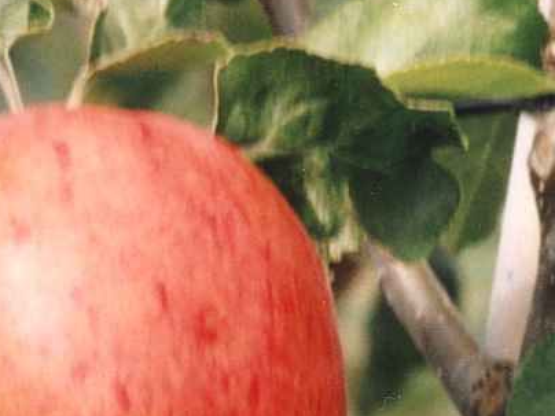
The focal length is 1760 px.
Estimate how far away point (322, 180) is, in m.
0.264
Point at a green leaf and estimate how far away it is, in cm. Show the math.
Pixel: (341, 146)
Edges: (225, 66), (448, 223)
Size in pixels = √((448 − 225)² + (223 − 66)²) = 273 px
Actual size ≈ 4.0 cm
Distance from the camera = focal length × actual size ÷ size in pixels = 1760 × 4.0 ÷ 273 = 25.8 cm
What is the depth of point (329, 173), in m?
0.264
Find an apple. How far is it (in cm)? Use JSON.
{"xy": [98, 398], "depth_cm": 22.3}
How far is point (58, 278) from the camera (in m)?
0.227
